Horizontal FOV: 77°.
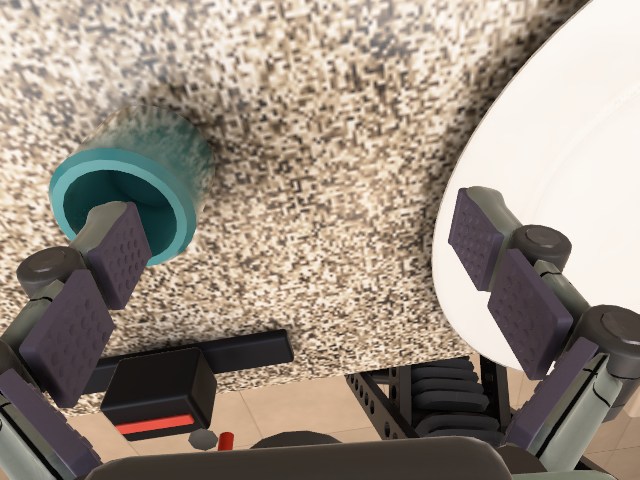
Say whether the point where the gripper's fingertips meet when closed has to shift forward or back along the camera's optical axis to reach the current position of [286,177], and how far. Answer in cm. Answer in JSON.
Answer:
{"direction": "forward", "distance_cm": 8.2}

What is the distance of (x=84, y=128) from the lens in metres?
0.200

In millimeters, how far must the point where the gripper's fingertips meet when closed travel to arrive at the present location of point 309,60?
90

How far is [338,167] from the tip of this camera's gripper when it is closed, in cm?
8.9

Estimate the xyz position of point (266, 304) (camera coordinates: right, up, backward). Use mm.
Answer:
(-37, -44, -277)

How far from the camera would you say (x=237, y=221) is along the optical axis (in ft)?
0.776

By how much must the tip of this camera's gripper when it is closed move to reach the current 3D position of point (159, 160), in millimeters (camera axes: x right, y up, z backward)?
(-56, 25, -19)

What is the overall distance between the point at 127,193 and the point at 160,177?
0.227ft

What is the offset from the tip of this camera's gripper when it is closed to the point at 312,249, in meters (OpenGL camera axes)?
(0.002, -0.012, -0.112)

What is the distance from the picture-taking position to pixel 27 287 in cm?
10.0

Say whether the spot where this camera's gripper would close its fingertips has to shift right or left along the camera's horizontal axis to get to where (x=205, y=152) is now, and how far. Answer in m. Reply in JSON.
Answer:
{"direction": "left", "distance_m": 0.049}

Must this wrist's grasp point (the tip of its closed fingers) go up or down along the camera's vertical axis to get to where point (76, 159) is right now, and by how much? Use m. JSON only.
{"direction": "up", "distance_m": 0.024}

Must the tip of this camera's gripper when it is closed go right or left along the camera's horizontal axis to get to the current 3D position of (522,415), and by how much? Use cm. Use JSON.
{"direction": "right", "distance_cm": 4.1}

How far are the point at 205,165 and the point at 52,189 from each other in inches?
2.47

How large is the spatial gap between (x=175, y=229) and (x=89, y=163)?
4.9 centimetres

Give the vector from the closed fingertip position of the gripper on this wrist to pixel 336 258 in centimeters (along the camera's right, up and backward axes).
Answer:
(1.7, -1.8, -11.7)

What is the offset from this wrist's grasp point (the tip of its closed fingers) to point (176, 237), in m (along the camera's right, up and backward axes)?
(-0.055, -0.005, -0.032)

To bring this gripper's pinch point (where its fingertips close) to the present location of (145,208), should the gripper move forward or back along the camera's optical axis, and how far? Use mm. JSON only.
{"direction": "forward", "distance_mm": 74}

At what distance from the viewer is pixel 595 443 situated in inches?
91.13

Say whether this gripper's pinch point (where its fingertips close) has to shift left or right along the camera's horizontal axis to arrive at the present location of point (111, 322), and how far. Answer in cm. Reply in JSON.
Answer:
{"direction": "left", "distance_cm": 5.2}
